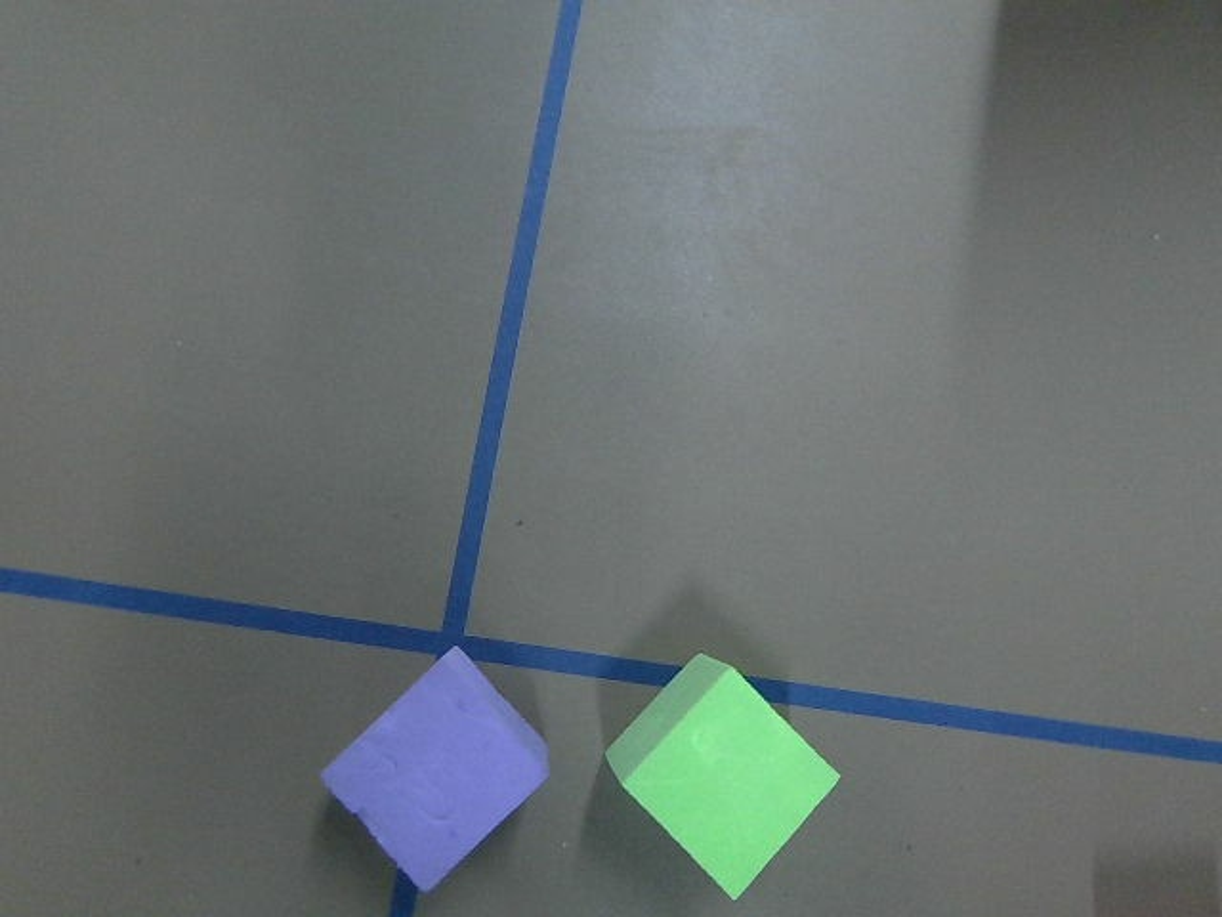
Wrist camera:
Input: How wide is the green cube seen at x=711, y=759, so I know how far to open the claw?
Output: Roughly 76 mm
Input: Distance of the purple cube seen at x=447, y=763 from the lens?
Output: Roughly 323 mm
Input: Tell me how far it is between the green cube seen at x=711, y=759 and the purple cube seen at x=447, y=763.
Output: Roughly 98 mm
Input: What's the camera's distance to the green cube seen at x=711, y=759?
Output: Roughly 331 mm
